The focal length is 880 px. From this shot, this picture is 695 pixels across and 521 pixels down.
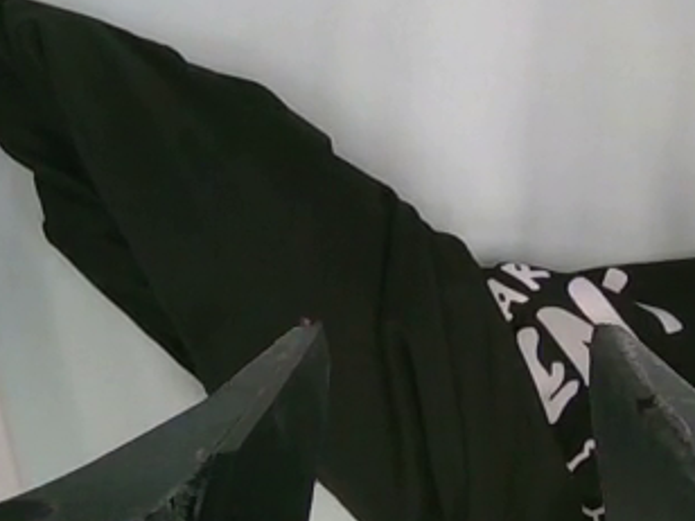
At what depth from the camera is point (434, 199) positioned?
406mm

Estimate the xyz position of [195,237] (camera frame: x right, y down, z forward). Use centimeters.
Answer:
(-6.2, -1.0, 37.7)

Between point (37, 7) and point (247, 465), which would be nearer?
point (247, 465)

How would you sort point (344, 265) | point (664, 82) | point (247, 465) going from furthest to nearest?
point (664, 82), point (344, 265), point (247, 465)

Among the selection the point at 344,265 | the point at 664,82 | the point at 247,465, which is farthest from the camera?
the point at 664,82

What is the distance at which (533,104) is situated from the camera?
0.410 m

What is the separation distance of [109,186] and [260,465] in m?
0.289

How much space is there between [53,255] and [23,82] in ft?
0.243

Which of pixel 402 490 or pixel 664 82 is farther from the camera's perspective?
pixel 664 82

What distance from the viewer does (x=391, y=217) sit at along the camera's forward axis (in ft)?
1.251

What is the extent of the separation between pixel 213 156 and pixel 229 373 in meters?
0.091

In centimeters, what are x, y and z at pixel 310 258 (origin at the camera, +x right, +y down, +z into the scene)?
(-1.5, -0.1, 37.5)

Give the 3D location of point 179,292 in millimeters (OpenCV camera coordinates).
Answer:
(-69, 13, 383)

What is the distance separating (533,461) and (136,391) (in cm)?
17.4

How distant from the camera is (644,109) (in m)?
0.412

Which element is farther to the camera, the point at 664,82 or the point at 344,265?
the point at 664,82

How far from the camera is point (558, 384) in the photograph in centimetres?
38.6

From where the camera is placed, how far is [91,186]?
1.249 feet

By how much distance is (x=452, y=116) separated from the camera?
40.8 centimetres

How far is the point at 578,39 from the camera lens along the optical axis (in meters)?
0.412

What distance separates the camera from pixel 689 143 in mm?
412

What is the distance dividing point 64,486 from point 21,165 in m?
0.328

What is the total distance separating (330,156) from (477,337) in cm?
10.1
